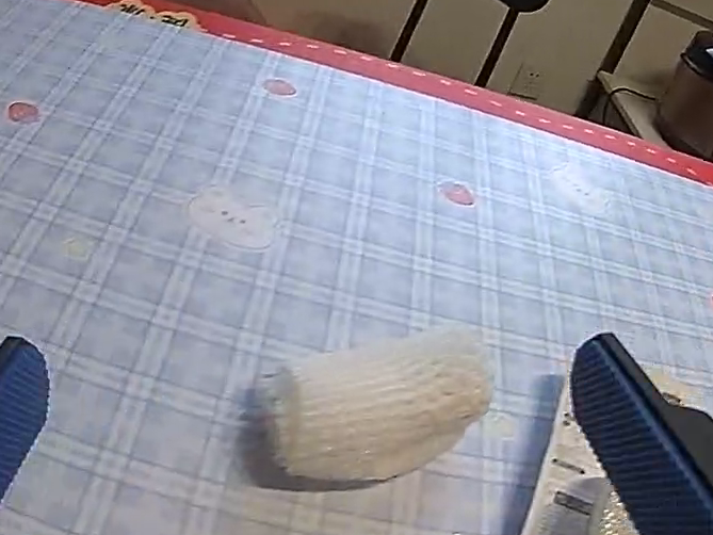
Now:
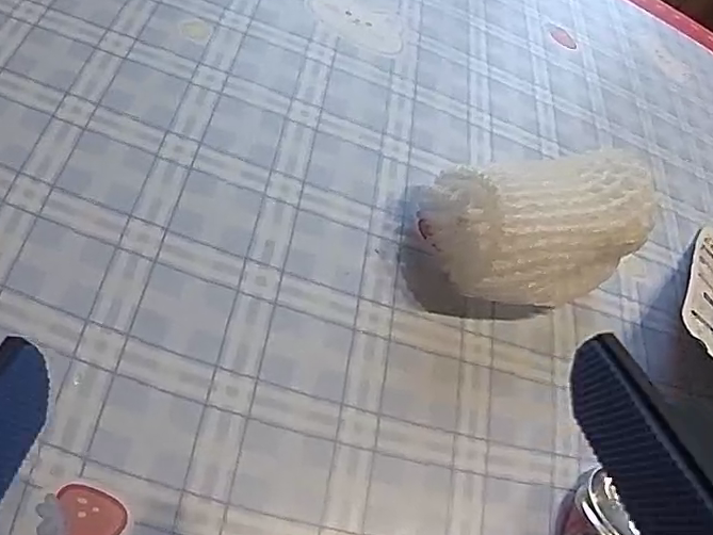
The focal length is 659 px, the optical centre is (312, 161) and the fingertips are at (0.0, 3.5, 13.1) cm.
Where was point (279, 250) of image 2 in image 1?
[129, 439]
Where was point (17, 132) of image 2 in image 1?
out of view
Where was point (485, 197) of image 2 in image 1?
[289, 396]
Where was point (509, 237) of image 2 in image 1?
[309, 429]
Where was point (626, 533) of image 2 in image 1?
out of view
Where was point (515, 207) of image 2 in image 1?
[315, 403]
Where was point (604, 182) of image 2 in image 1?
[424, 368]
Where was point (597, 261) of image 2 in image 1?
[426, 437]
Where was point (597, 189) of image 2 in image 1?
[413, 376]
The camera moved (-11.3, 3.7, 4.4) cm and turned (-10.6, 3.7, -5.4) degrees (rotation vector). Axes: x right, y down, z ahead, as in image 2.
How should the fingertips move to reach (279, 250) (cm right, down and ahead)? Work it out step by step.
Same point in image 1: (129, 439)
Lens distortion: too large to triangulate
Depth by eye ≈ 28.1 cm
Right of the camera = (x - centre x) * depth / focal length = (279 - 312) * 28.1 / 659 = -1.4 cm
Down from the camera = (y - centre y) * depth / focal length = (250 - 161) * 28.1 / 659 = 3.8 cm
Offset = (right, down, depth) - fingertips = (-1.4, 3.8, 28.1) - (0.0, 3.5, 13.1) = (-1.4, 0.3, 15.0) cm
Is that point where the fingertips would close? no
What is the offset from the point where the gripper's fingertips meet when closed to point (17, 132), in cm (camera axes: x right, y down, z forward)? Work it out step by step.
Same point in image 1: out of view, so can't triangulate
Depth by eye ≈ 27.0 cm
Right of the camera ≈ -13.0 cm
Down from the camera ≈ -1.3 cm
Offset = (right, down, depth) - fingertips = (-13.0, -1.3, 27.0) - (0.0, 3.5, 13.1) = (-13.0, -4.8, 13.9) cm
Is that point where the fingertips would close? no
